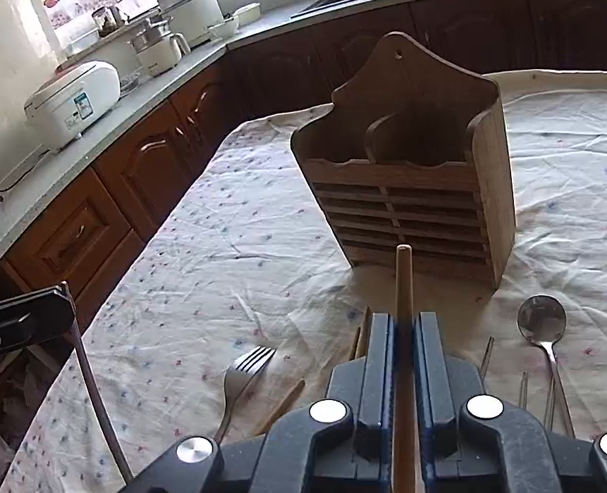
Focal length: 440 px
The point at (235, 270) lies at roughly 468 mm from the camera.
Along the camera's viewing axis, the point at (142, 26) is 1729 mm out.
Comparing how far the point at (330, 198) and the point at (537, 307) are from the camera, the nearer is the point at (537, 307).
